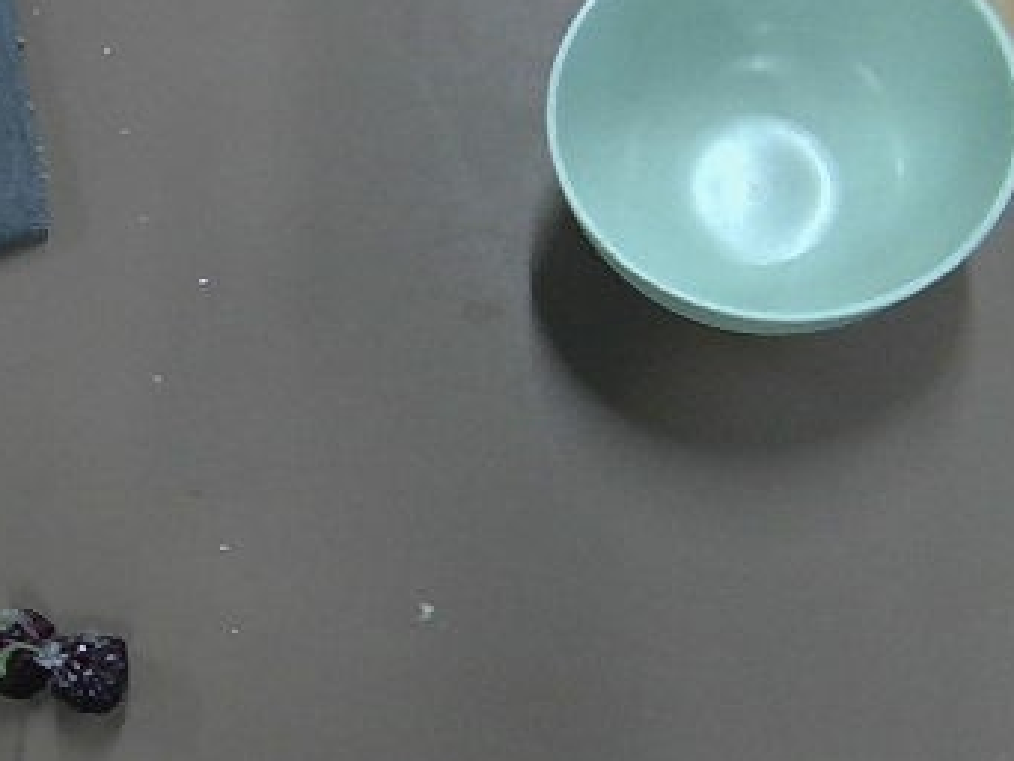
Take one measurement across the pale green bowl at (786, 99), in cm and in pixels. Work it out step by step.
Actual size ≈ 13.2 cm
Edge pixels: (566, 192), (1009, 44)
Size in the image = sqrt((1009 - 566)^2 + (192 - 44)^2) = 467 px
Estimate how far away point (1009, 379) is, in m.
0.423
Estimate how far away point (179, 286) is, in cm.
47.9
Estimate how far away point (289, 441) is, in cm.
45.6
